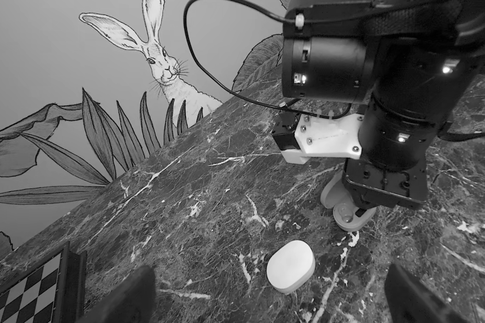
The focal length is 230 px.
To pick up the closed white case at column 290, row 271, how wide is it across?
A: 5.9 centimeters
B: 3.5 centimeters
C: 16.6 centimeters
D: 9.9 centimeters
A
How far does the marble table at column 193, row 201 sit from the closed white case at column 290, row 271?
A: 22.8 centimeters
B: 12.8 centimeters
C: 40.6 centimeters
A
